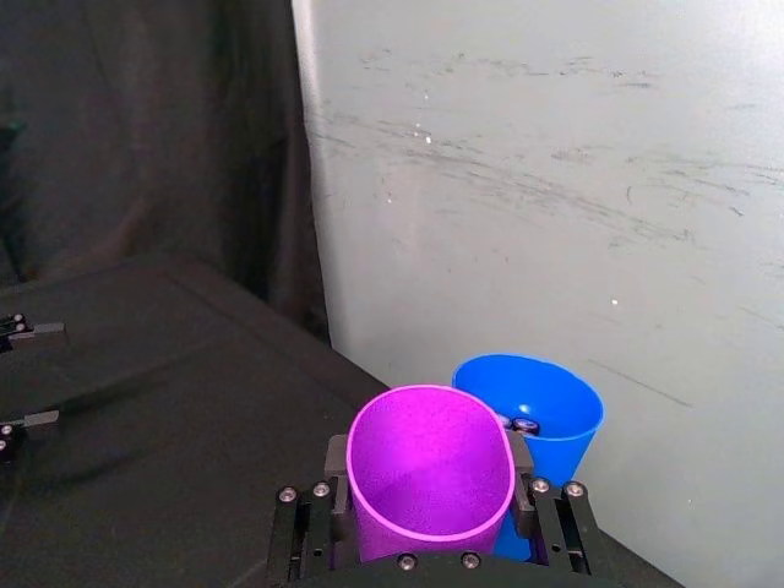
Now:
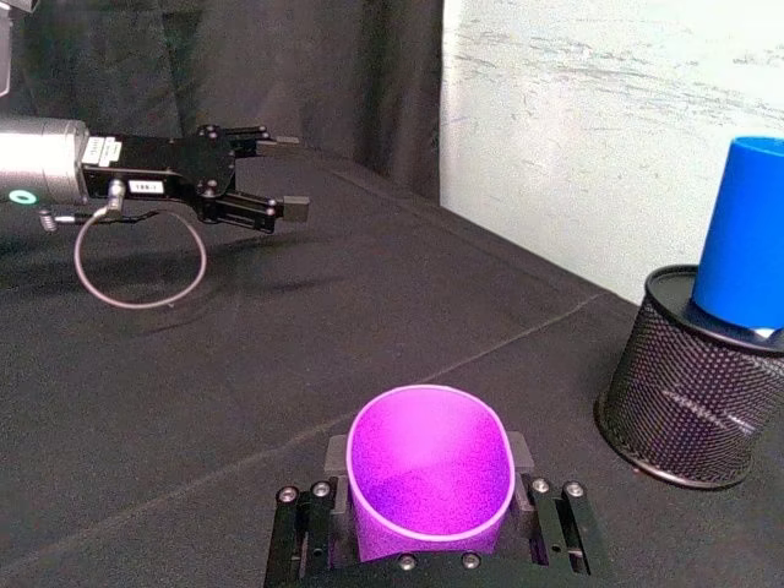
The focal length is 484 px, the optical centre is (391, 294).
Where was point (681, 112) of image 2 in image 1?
[517, 200]
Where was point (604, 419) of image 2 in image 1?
out of view
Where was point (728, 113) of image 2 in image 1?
[556, 204]
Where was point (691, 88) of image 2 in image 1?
[522, 179]
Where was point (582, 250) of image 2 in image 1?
[455, 327]
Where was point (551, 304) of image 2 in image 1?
hidden
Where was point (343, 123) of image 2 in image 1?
[199, 218]
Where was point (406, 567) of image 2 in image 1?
on the gripper
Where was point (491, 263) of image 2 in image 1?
[324, 401]
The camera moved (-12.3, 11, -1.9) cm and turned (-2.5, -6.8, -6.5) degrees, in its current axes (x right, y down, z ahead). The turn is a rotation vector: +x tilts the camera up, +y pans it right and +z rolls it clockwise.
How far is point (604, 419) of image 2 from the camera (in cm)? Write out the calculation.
Same point in image 1: out of view, so can't triangulate
Estimated depth ≈ 30.2 cm
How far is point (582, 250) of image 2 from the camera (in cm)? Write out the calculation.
Same point in image 1: (455, 327)
Lens distortion: small
Without the rotation = (455, 327) rotated by (2.5, 6.8, 6.5) degrees = (511, 317)
Disparity in x = 511 − 582 = -71 px
Pixels from centre = 511 − 391 = 120 px
Depth = (focal length × move right − pixels from centre × move ahead) ÷ disparity = (484 × (-12.3) − 120 × (-1.9)) ÷ (-71) = (-5953.2 − (-228)) ÷ (-71) = -5725.2 ÷ (-71) = 80.6 cm
